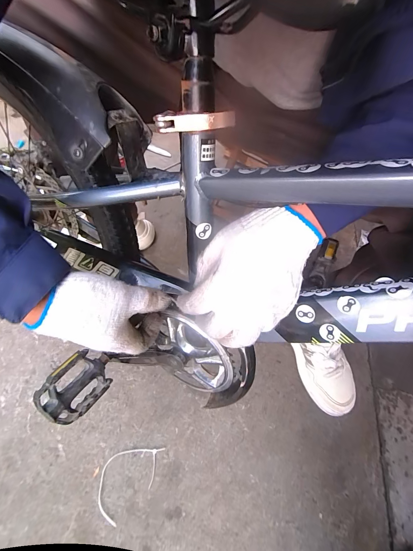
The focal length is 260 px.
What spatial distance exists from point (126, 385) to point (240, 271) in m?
0.499

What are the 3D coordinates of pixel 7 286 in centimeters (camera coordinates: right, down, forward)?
(-15.5, 0.8, 19.9)

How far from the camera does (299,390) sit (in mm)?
598

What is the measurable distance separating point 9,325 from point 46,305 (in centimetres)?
59.7

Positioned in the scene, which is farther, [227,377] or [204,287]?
[227,377]

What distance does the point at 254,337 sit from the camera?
10.43 inches

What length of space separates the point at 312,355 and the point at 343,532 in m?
0.335

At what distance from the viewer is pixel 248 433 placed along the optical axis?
0.567 m

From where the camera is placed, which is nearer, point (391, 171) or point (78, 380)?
point (391, 171)

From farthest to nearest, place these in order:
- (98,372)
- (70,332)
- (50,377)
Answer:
(98,372) > (50,377) > (70,332)

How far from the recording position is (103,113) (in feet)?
0.816

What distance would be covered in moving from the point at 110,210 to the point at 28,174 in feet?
0.762

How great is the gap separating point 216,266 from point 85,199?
6.56 inches

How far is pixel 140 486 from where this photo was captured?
529 mm

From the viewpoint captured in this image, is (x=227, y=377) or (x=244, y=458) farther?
(x=244, y=458)

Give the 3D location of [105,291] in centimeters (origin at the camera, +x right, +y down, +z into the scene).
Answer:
(-9.7, 1.5, 24.5)

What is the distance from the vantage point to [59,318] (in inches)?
8.80

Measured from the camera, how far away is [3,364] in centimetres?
63.2

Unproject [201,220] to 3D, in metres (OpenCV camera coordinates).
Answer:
(-0.006, -0.060, 0.280)

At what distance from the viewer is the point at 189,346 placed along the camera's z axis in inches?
12.88

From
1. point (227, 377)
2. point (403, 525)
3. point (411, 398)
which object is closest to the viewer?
point (227, 377)

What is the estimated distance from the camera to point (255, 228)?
0.246m

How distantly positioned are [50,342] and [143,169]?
560 mm
